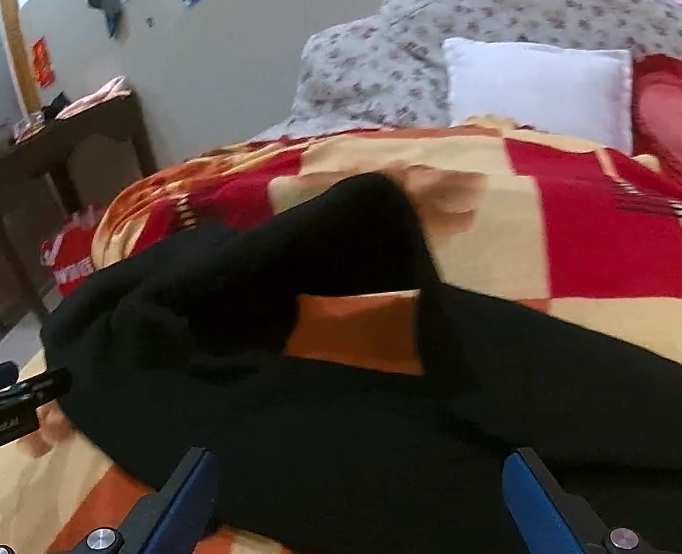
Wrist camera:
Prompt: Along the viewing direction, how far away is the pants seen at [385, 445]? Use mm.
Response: Approximately 197 mm.

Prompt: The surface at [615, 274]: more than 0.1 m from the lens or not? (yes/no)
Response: Yes.

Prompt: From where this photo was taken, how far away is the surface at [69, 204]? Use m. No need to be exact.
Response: Approximately 2.05 m.

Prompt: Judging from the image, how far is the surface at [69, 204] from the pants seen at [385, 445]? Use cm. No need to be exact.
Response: Approximately 254 cm.

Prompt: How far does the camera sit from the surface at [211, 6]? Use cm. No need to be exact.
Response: Approximately 126 cm.

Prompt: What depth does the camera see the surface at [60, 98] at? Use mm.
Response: Approximately 1667 mm.

